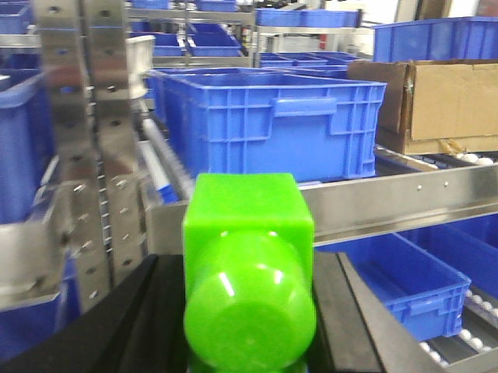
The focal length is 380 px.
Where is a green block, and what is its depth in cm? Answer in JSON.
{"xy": [250, 256], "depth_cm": 8.2}
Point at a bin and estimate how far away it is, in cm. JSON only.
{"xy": [272, 124], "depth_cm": 57.7}
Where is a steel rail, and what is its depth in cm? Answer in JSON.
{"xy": [388, 198], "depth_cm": 68.6}
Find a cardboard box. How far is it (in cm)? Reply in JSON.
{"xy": [443, 102], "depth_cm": 75.6}
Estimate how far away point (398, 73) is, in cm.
73.9
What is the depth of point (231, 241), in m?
0.086
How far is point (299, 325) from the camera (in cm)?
8.0
